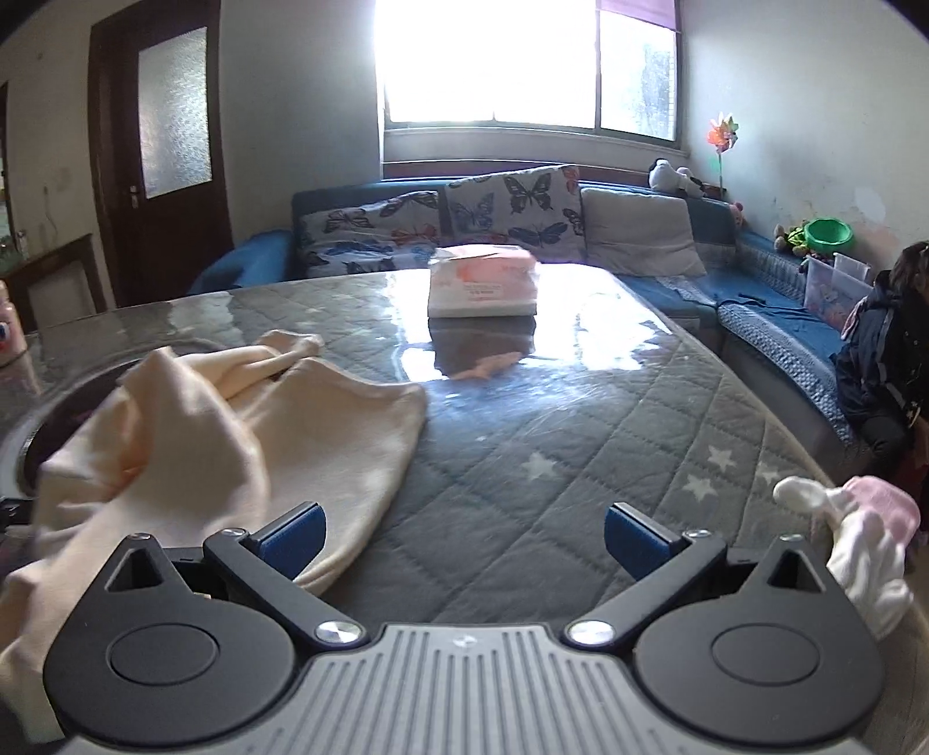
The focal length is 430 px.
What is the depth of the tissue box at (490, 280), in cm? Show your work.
Actual size ≈ 11.1 cm
Endpoints: (430, 280), (536, 280)
Size in pixels = 536 - 430 = 106 px
Depth = focal length * actual size / size in pixels = 430 * 11.1 / 106 = 45.0 cm
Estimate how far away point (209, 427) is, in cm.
22.0
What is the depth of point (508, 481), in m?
0.25
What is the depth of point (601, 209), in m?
1.79
